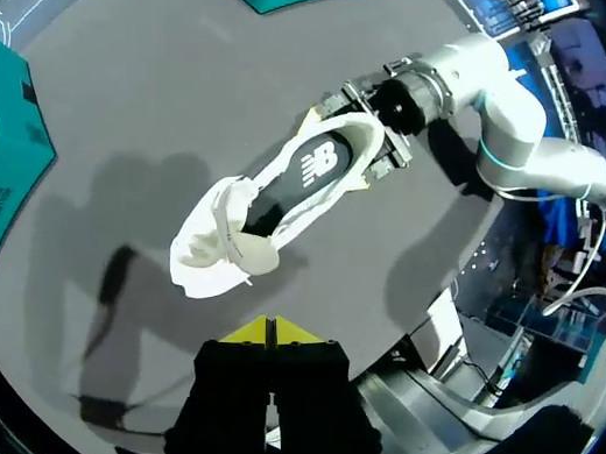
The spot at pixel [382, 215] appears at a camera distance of 14.7 inches.
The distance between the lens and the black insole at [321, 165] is 11.5 inches.
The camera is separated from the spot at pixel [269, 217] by 11.5 inches.
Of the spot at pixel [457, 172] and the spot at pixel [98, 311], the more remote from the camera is the spot at pixel [457, 172].
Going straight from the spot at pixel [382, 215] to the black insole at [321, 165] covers 5.6 inches.
